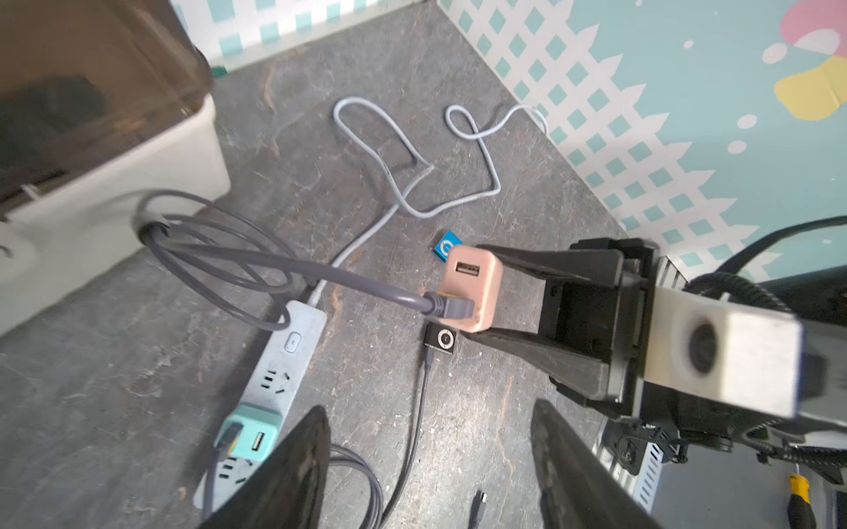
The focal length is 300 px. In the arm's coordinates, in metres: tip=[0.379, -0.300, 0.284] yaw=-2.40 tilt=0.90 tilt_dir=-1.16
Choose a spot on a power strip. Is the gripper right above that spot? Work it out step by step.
Power strip: at (271, 388)
Spot straight below the gripper: (335, 390)
Gap right in the image ≈ -0.063 m
Gap up in the image ≈ 0.004 m
Image right, in the arm's axes = (cos(yaw), sin(yaw)) = (cos(-2.40), sin(-2.40)) = (-0.737, -0.675)
Image up, in the arm's axes = (-sin(yaw), cos(yaw)) = (0.675, -0.737)
Move = gap right * image right + gap up * image up = -0.063 * (-0.737, -0.675) + 0.004 * (0.675, -0.737) = (0.049, 0.040) m
Target = tip + move = (0.379, -0.300) + (0.049, 0.040) = (0.428, -0.260) m
Length of the move = sqrt(0.049^2 + 0.040^2) = 0.063 m
Lined up (within 0.02 m)? 0.063 >= 0.02, so no
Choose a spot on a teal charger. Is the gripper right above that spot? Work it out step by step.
Teal charger: at (260, 421)
Spot straight below the gripper: (335, 390)
Gap right in the image ≈ -0.064 m
Gap up in the image ≈ -0.018 m
Image right, in the arm's axes = (cos(yaw), sin(yaw)) = (cos(-2.40), sin(-2.40)) = (-0.737, -0.675)
Image up, in the arm's axes = (-sin(yaw), cos(yaw)) = (0.675, -0.737)
Move = gap right * image right + gap up * image up = -0.064 * (-0.737, -0.675) + (-0.018) * (0.675, -0.737) = (0.035, 0.056) m
Target = tip + move = (0.379, -0.300) + (0.035, 0.056) = (0.414, -0.244) m
Length of the move = sqrt(0.035^2 + 0.056^2) = 0.066 m
Lined up (within 0.02 m)? 0.066 >= 0.02, so no
